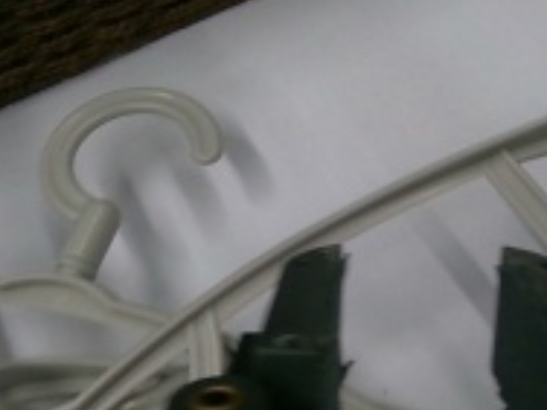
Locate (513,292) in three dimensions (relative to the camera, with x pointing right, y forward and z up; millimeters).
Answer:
(34, 86, -12)

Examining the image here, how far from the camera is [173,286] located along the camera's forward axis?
0.797 ft

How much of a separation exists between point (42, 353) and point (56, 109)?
0.12 metres

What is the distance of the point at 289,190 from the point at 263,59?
0.250ft

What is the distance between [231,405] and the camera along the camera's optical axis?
0.07m

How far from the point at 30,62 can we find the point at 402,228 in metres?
0.18

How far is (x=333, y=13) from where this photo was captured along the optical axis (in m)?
0.31

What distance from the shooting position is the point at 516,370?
0.270 ft

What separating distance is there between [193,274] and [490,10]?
0.19 m

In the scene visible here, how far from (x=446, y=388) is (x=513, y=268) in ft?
0.42

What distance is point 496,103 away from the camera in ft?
0.87

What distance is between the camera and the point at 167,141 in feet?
0.93

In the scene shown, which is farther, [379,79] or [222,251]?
[379,79]

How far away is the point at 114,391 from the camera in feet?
0.64

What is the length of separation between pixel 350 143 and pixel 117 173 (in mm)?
98

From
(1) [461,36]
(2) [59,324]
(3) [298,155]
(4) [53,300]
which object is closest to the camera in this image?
(4) [53,300]

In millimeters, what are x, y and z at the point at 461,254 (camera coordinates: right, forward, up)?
(70, 229, -18)

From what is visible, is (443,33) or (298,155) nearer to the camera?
(298,155)

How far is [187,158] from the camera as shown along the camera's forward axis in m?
0.28

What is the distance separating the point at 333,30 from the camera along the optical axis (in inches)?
12.06

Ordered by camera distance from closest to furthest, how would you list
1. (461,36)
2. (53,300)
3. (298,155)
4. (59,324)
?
(53,300), (59,324), (298,155), (461,36)

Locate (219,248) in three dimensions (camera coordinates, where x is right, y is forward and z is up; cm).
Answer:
(-2.0, 24.9, -1.7)

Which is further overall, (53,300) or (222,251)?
(222,251)
